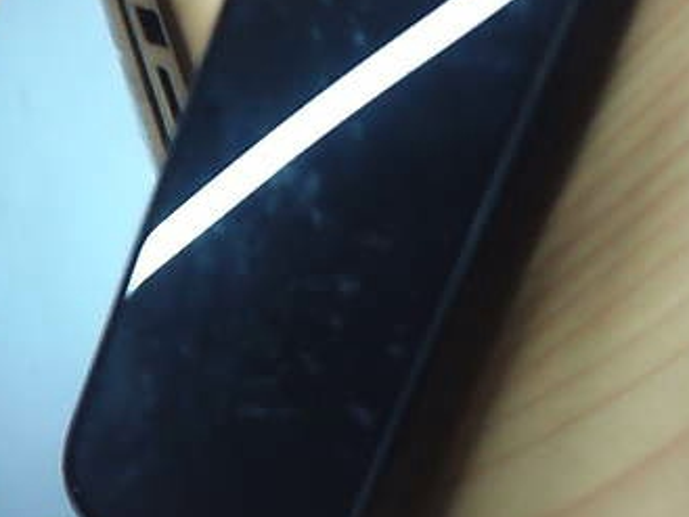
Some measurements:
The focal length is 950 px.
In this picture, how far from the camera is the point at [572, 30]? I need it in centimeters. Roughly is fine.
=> 13cm
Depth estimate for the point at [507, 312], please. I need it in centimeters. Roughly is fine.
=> 15cm
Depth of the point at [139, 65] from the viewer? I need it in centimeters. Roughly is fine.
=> 23cm
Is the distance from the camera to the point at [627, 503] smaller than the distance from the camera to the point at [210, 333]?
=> yes
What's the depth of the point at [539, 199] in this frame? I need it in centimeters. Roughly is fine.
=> 15cm
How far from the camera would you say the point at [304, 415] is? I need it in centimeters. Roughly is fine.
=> 16cm
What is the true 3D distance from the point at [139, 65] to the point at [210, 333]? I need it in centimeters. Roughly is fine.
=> 9cm
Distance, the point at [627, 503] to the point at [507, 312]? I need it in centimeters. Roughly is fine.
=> 4cm
